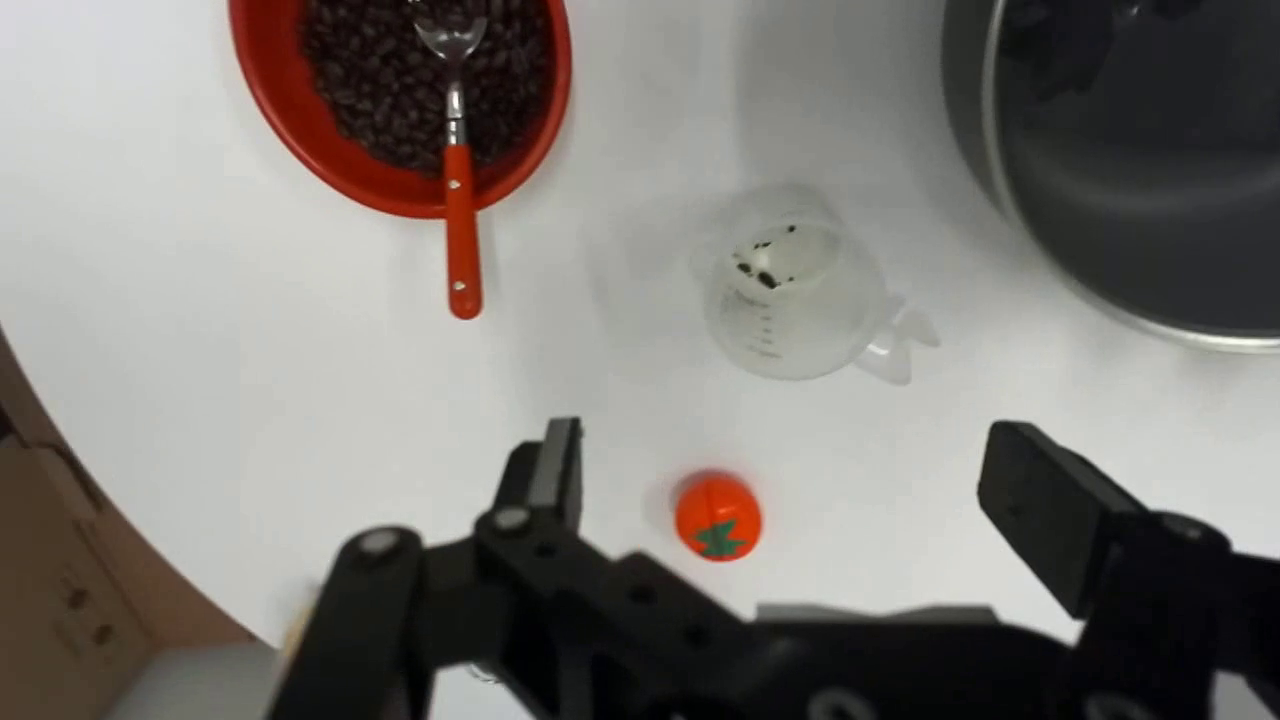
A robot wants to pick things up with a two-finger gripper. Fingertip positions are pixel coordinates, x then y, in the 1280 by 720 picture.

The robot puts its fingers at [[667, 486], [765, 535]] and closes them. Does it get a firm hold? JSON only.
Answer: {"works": true}

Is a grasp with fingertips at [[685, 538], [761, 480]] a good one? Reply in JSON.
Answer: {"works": true}

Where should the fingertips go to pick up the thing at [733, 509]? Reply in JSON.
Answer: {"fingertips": [[663, 505], [777, 512]]}

